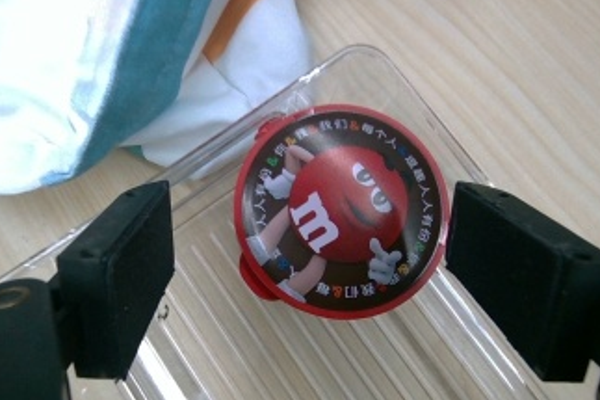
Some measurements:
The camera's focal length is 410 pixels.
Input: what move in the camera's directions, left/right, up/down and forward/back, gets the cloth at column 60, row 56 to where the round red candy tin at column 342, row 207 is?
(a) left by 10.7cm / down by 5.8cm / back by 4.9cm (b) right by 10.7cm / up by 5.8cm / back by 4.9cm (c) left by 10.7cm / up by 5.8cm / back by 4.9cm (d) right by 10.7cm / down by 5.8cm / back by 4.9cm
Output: (d)
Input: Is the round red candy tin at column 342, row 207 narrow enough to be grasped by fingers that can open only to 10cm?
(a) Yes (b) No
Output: (a)
